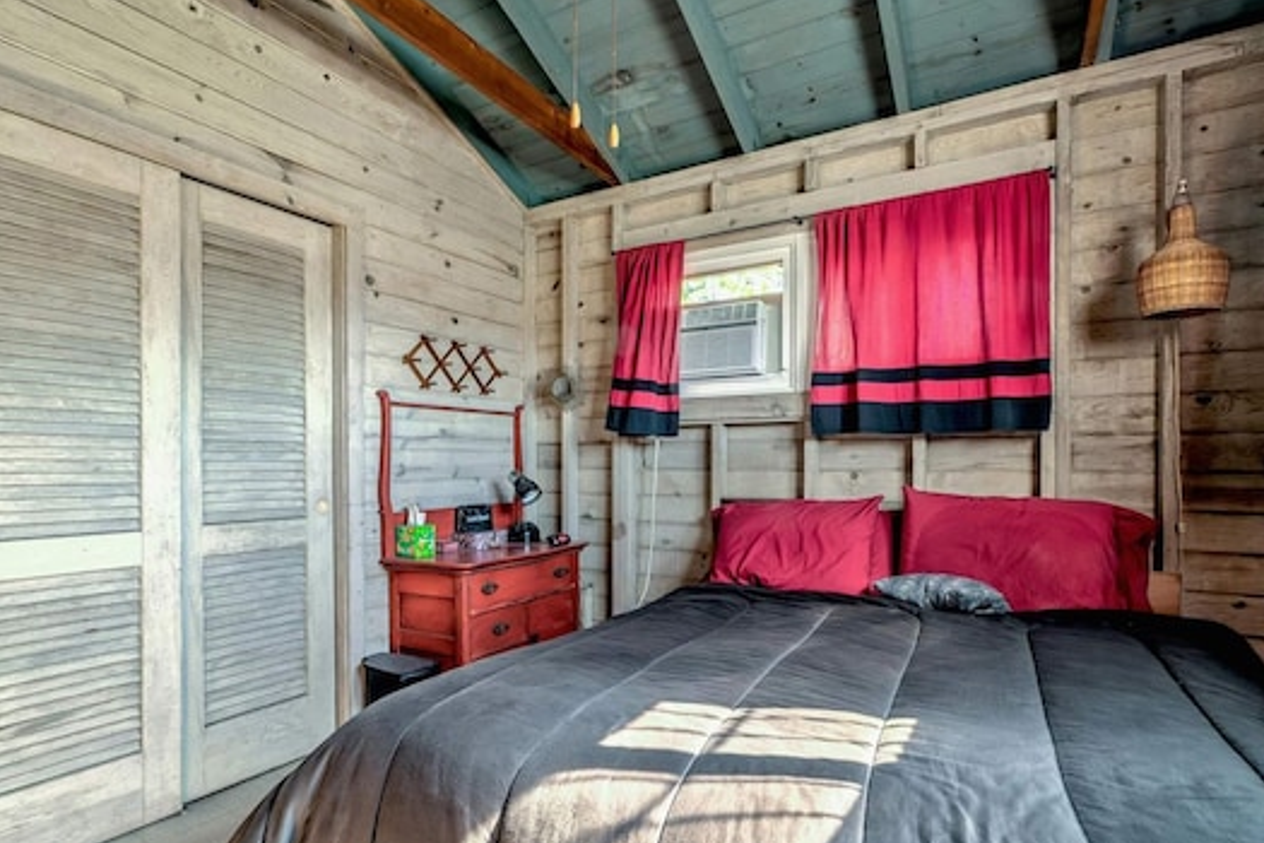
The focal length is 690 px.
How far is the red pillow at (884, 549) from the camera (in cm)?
253.7
